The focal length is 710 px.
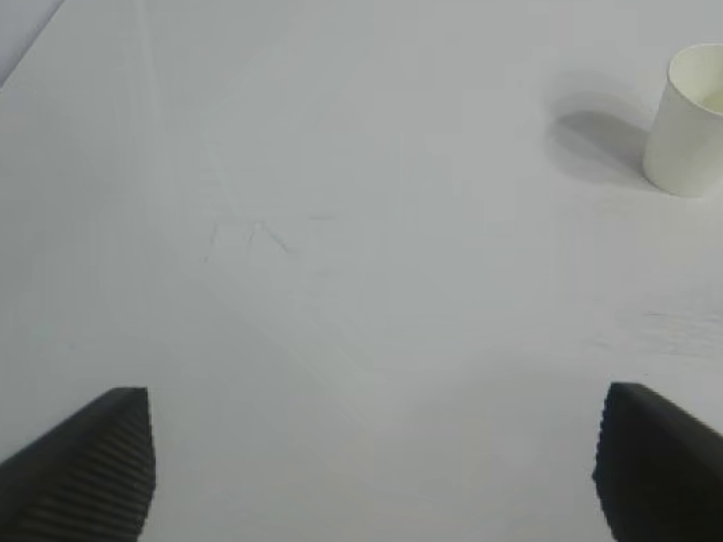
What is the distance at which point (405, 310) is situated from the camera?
444mm

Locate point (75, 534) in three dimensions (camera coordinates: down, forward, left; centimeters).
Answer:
(3.5, 9.6, 3.8)

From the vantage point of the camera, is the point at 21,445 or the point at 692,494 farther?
the point at 21,445

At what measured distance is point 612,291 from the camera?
0.45 metres

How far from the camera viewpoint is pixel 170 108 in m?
0.56

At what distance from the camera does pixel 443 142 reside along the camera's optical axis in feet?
1.76

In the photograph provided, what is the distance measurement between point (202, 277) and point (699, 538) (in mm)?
399

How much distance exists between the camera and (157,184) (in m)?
0.51

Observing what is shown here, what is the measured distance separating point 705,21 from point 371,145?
13.69 inches

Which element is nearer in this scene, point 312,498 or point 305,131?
point 312,498

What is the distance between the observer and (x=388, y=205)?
0.50 metres

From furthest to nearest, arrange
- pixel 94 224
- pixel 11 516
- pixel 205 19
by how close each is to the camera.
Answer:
1. pixel 205 19
2. pixel 94 224
3. pixel 11 516

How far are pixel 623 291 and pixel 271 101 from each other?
0.31 metres

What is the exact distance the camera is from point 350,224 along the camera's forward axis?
48.8cm

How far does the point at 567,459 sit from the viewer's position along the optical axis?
1.263 feet

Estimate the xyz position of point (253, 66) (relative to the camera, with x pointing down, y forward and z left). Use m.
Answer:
(-0.171, 0.594, 0.090)

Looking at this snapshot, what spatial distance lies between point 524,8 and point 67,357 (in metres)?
0.49

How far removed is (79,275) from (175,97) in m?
0.18

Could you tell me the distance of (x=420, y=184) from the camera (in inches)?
20.11

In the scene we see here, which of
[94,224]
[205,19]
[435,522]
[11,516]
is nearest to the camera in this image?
[11,516]

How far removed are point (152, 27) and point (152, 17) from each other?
1.7cm

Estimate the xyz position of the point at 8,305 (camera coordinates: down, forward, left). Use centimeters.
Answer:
(2.1, 44.9, 21.9)

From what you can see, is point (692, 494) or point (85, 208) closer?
point (692, 494)
